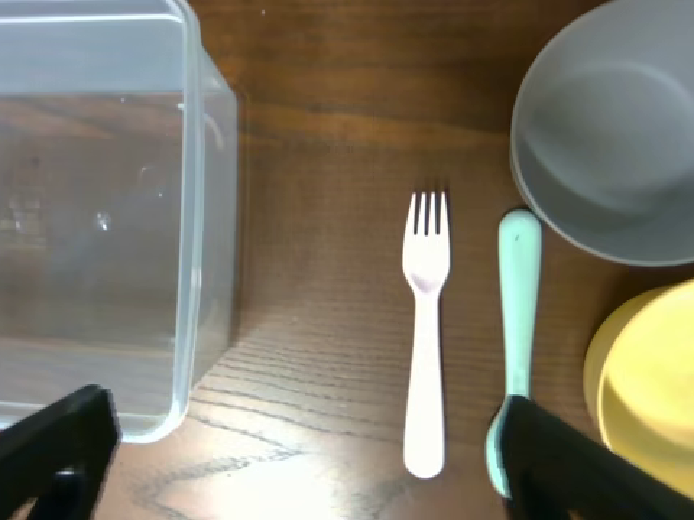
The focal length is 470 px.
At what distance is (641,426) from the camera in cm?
26.6

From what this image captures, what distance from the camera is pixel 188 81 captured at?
18.1 centimetres

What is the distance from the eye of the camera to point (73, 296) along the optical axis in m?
0.285

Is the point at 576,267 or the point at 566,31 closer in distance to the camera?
the point at 566,31

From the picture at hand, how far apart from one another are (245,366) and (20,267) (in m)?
0.162

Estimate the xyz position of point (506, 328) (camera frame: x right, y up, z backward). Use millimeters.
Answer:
(88, -38, -269)

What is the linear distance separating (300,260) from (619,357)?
182 mm

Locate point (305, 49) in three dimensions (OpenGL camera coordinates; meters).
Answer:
(-0.025, 0.124, -0.273)

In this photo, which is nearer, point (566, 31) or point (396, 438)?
point (566, 31)

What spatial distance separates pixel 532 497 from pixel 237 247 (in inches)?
8.76

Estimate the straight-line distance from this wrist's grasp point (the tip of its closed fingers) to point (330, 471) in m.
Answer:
0.207

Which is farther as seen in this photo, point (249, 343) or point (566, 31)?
point (249, 343)

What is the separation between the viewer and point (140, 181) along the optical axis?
28.0cm

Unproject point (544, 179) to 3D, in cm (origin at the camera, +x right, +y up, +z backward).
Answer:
(10.7, 4.4, -26.7)

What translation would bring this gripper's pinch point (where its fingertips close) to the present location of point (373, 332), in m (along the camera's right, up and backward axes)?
(0.024, -0.008, -0.182)

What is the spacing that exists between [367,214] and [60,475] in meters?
0.218

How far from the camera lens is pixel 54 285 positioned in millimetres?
285

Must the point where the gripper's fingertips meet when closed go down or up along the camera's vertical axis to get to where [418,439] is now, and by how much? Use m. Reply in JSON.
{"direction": "down", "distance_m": 0.067}

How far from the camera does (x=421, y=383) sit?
270mm

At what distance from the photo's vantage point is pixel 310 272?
0.277 m

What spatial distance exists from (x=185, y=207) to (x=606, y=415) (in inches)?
9.26

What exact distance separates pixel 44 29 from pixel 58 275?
147 mm

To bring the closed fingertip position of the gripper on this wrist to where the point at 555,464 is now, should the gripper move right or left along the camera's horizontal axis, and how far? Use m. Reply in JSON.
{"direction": "right", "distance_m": 0.042}

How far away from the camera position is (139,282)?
0.925ft

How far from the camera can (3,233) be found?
0.286 meters
